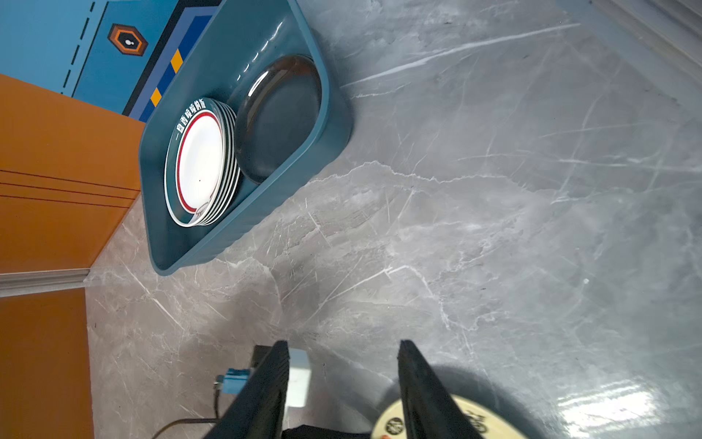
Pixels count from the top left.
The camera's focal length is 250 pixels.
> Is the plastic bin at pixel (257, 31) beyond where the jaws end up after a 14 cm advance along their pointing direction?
Yes.
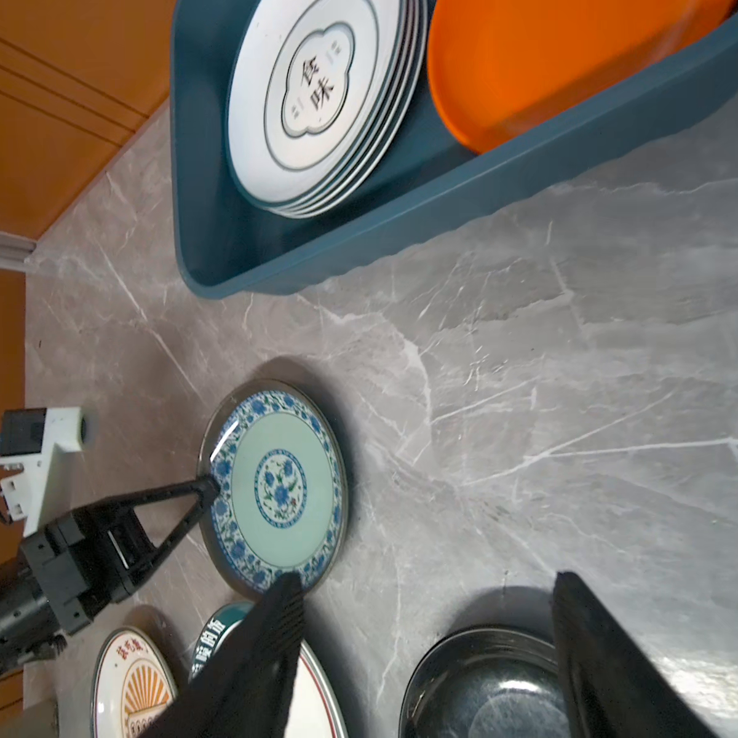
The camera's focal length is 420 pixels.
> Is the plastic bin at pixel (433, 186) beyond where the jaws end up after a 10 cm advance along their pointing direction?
Yes.
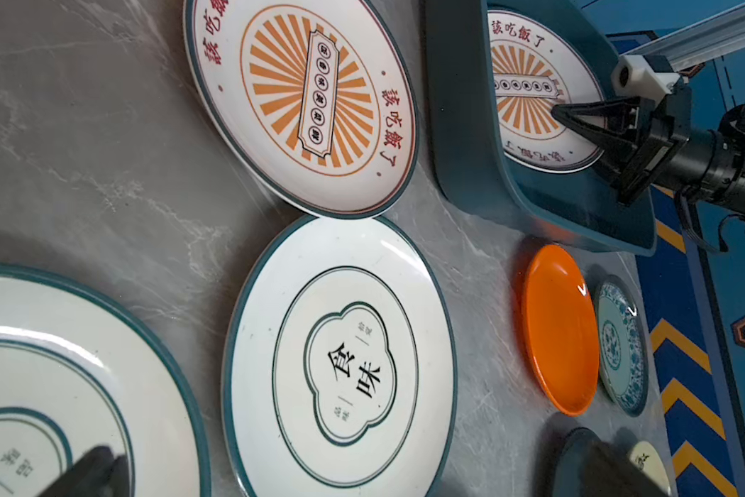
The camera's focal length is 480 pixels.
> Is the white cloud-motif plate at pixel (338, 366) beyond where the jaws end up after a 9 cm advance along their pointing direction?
Yes.
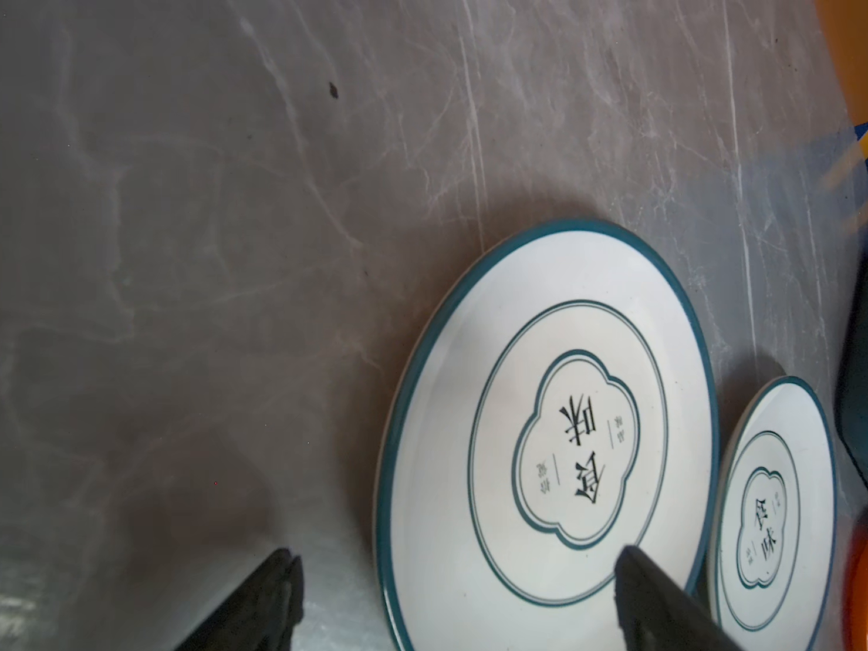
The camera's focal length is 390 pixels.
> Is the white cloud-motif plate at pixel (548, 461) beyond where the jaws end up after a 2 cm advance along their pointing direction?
Yes.
